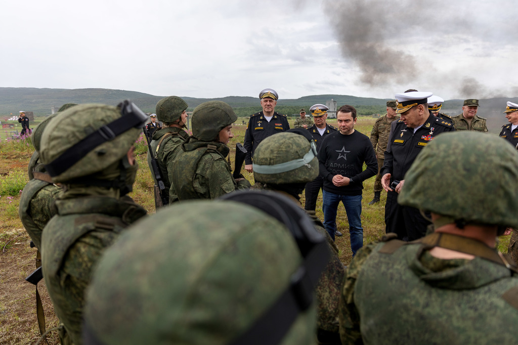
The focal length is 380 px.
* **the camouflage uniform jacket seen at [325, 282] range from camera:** 5 ft
